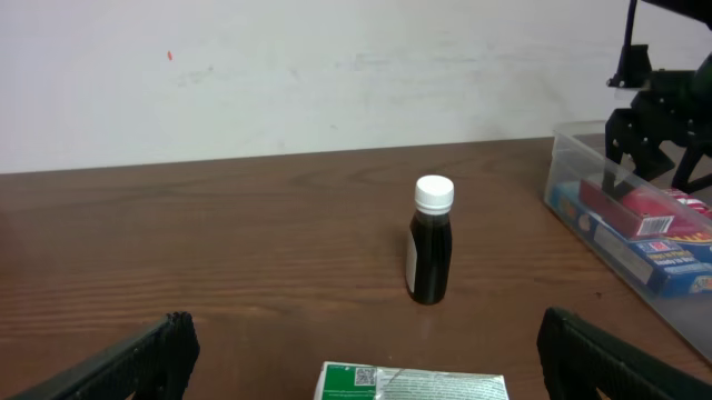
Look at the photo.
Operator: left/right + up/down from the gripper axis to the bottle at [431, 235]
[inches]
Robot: Shift 2.3 inches to the right and 3.1 inches down.
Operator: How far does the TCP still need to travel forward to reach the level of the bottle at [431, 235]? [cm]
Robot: 17.8 centimeters more.
